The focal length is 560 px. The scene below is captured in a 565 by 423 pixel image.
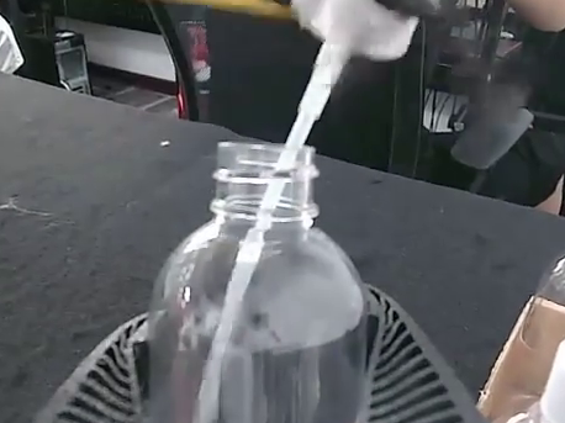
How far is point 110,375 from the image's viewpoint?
0.10m

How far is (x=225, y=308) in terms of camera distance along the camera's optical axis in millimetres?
103

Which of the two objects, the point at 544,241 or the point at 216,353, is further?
the point at 544,241

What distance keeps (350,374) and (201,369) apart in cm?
2.9

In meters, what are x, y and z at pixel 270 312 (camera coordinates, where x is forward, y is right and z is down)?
(0.103, -0.002, 0.019)

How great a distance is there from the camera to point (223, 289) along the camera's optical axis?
0.342 ft

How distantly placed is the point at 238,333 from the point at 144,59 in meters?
2.23

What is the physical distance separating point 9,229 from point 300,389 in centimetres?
33.2

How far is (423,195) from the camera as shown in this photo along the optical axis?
437mm

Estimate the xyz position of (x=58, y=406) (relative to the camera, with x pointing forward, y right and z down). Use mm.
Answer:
(92, -37, 32)

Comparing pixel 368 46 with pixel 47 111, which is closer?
pixel 368 46

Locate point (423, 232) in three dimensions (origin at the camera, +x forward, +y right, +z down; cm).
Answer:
(38.7, 9.8, 1.5)

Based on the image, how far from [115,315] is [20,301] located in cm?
5.5

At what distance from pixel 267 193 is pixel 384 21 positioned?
0.131 ft

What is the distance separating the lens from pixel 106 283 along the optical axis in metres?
0.33

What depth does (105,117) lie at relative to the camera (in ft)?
1.85

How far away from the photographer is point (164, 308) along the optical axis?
11.1 centimetres

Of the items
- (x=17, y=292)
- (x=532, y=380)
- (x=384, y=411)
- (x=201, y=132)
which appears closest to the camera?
(x=384, y=411)

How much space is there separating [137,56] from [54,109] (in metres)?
1.71

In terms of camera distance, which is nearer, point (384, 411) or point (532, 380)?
point (384, 411)

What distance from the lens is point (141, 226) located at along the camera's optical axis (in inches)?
15.27

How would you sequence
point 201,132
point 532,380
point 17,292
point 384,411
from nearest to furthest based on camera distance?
point 384,411 → point 532,380 → point 17,292 → point 201,132

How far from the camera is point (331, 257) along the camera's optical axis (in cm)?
11.3
